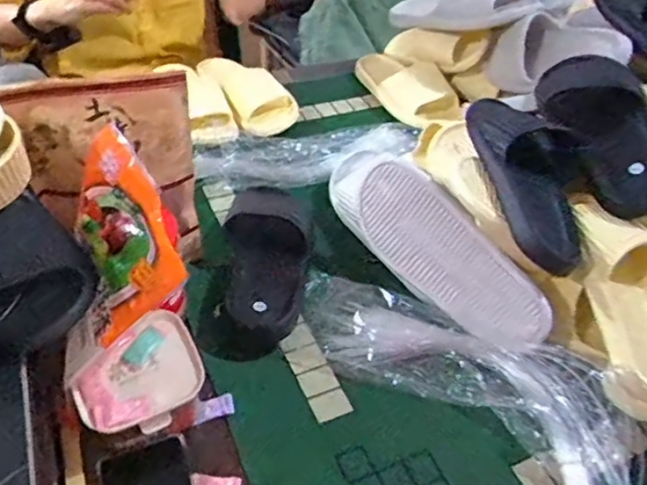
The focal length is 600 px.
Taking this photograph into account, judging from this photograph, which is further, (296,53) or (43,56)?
(296,53)

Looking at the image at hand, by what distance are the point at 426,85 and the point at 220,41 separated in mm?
488

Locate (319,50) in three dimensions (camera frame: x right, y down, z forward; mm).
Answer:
(-10, -508, 1581)

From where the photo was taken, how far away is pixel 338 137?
940 mm

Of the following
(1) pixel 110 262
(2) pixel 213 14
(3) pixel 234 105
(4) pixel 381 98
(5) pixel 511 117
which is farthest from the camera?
(2) pixel 213 14

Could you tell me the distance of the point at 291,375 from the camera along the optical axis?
63.0 cm

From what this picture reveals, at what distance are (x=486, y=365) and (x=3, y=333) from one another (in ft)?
1.514

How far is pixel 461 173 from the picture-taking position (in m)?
0.647

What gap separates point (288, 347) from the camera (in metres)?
0.655

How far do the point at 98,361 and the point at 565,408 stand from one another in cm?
45.2

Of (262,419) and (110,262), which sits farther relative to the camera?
(262,419)

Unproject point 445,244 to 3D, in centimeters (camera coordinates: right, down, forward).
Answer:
(13.7, 0.2, 67.2)

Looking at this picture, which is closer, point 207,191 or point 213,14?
point 207,191

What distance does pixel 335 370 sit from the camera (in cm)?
63.7

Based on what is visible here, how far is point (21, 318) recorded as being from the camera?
528 millimetres

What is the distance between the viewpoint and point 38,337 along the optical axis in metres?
0.530

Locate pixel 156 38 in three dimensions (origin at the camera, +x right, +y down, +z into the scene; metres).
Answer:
(-0.307, -0.377, 1.102)

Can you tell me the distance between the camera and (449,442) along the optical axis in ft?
1.930

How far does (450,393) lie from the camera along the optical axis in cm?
61.8

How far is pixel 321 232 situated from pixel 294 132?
0.293 meters

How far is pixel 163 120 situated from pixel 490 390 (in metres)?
0.436

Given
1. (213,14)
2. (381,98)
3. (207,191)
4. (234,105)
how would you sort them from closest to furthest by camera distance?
(207,191)
(234,105)
(381,98)
(213,14)

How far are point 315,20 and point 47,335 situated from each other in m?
1.213
